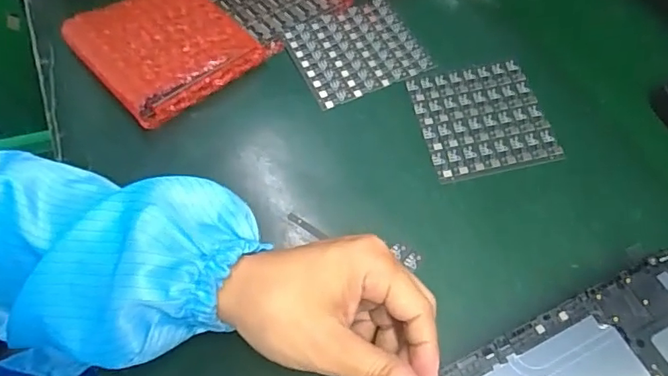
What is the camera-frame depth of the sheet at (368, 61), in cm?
44.2
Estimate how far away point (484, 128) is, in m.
0.397
